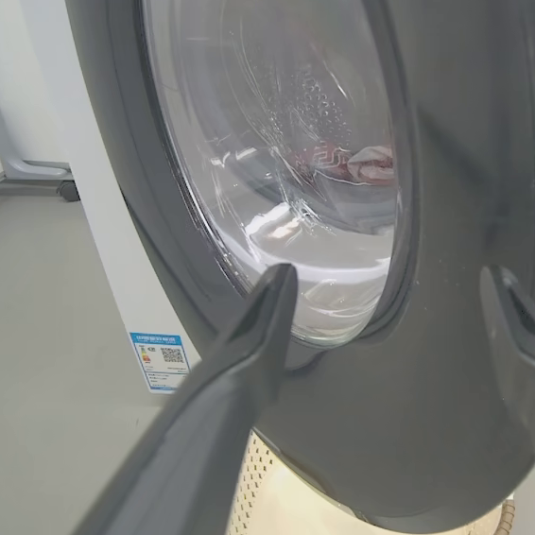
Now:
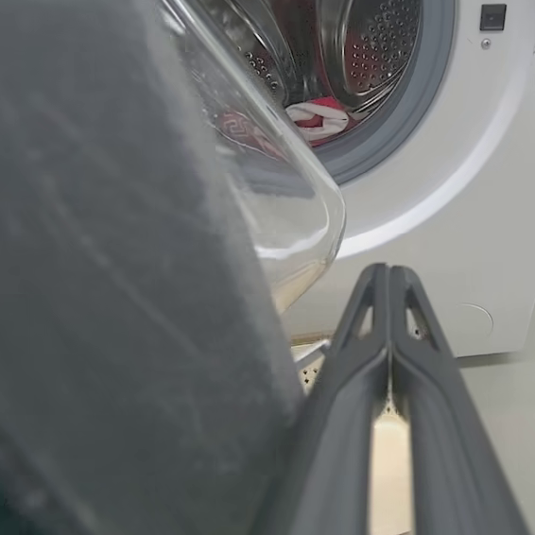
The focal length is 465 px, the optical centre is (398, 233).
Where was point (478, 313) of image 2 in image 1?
hidden
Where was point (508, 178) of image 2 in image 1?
out of view
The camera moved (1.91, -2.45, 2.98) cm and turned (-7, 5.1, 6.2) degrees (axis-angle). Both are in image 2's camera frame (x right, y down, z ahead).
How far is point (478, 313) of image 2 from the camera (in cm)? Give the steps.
Same point in image 1: hidden, so can't triangulate
Estimated depth ~ 58.5 cm
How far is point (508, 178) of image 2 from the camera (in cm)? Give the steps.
Same point in image 1: out of view, so can't triangulate
Estimated depth ~ 46.7 cm
